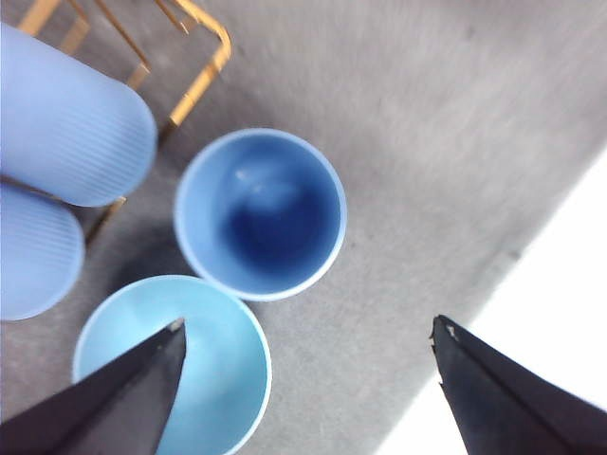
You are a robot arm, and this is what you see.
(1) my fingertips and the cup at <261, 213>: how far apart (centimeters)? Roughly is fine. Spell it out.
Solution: twenty centimetres
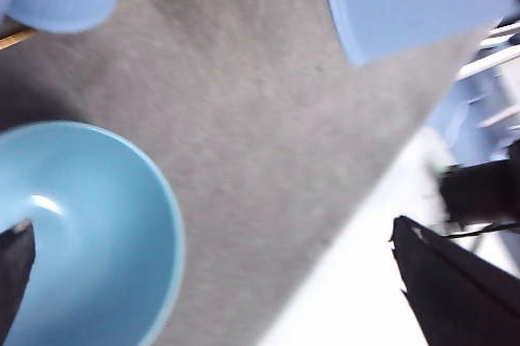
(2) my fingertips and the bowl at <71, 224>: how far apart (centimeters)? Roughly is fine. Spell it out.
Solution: seventeen centimetres
